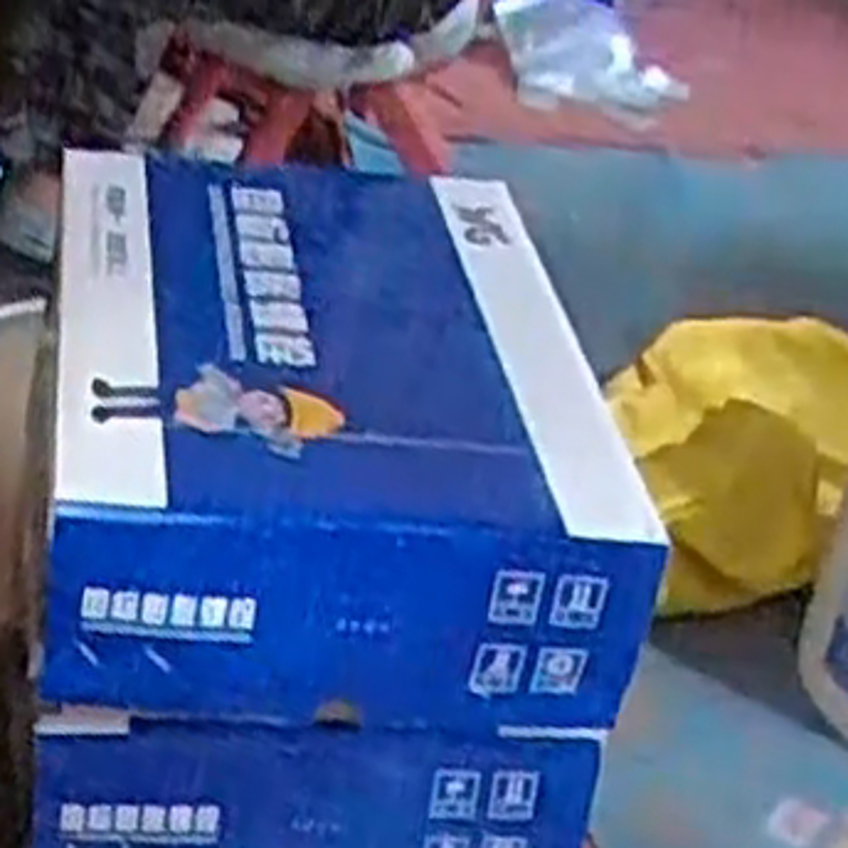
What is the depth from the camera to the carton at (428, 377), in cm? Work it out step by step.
Edge pixels: (48, 535), (667, 535)
True size parallel to the image plane ~ 34.6 cm
Apparent size = 667 - 48 = 619 px
Focal length ~ 1720 px
Distance = focal length * true size / apparent size = 1720 * 34.6 / 619 = 96.1 cm
